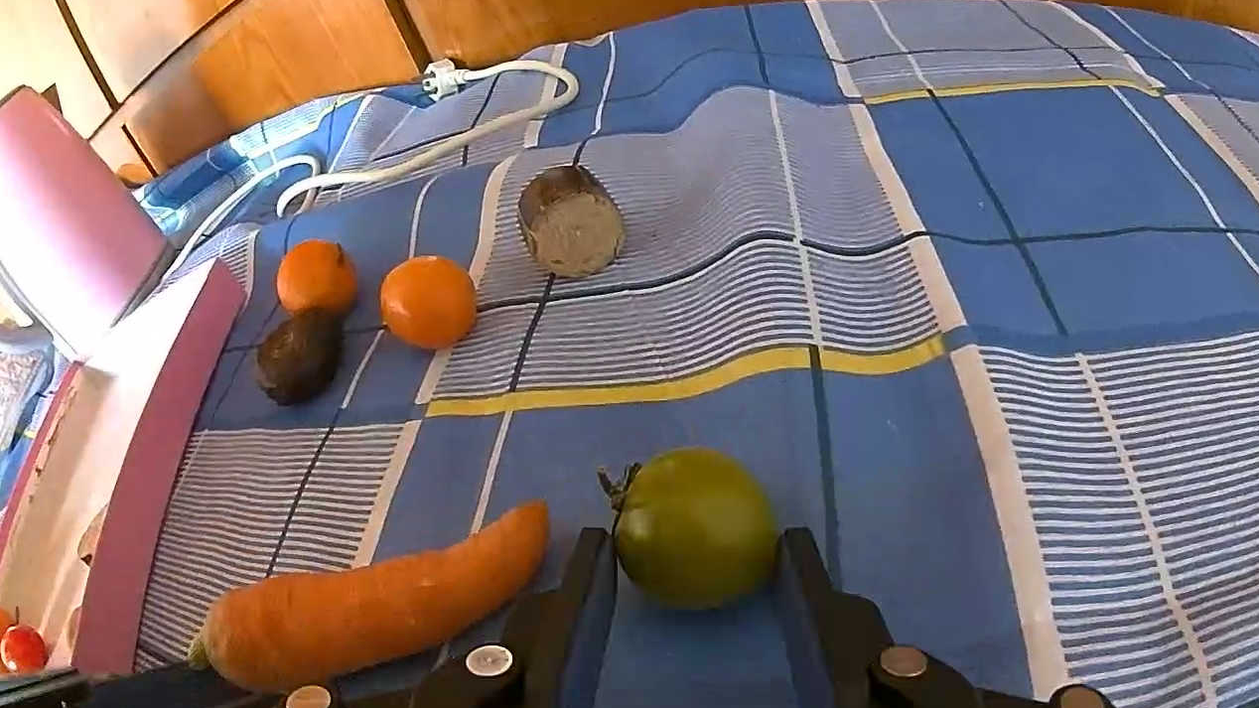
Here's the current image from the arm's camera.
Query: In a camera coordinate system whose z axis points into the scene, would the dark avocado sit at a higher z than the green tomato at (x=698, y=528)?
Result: yes
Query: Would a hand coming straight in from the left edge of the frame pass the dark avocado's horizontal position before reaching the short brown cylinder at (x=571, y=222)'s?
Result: yes
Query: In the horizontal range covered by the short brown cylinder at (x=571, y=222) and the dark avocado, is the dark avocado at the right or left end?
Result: left
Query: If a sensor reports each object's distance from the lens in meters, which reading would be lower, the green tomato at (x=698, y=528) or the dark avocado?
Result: the green tomato
